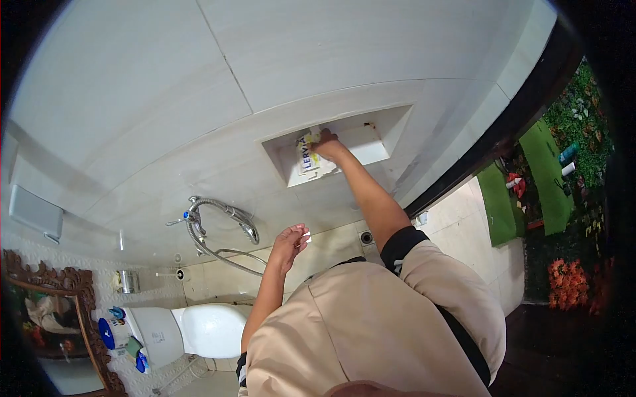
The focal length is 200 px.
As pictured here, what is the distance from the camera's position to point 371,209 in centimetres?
39.7

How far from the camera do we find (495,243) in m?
1.18

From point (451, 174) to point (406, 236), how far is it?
466 mm

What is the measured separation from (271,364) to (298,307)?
0.343ft

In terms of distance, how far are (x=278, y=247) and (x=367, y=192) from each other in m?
0.22

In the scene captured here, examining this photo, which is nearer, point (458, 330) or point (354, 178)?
point (458, 330)

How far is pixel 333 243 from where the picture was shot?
1424 mm

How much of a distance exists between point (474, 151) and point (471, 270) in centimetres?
47.3

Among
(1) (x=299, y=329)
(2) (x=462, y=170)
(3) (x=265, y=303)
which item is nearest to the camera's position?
(1) (x=299, y=329)

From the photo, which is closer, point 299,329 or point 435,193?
point 299,329

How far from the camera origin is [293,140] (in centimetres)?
54.1

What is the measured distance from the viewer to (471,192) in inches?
52.11

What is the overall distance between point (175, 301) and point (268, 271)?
5.106 feet

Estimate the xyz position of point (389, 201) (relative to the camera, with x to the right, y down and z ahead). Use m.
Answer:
(0.160, -0.004, 0.383)

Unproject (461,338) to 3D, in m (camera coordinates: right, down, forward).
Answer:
(0.139, 0.124, 0.114)

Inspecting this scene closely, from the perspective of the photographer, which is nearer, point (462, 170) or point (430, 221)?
point (462, 170)

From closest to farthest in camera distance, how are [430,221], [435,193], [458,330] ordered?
[458,330], [435,193], [430,221]

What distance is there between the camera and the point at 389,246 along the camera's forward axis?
368mm

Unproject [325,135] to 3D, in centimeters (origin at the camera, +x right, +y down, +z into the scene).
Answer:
(4.2, -17.5, 50.9)

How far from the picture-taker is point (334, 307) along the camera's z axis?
0.826ft

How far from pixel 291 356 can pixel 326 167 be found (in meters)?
0.42

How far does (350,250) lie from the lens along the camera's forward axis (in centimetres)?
142.2

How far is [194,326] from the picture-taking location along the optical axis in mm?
930
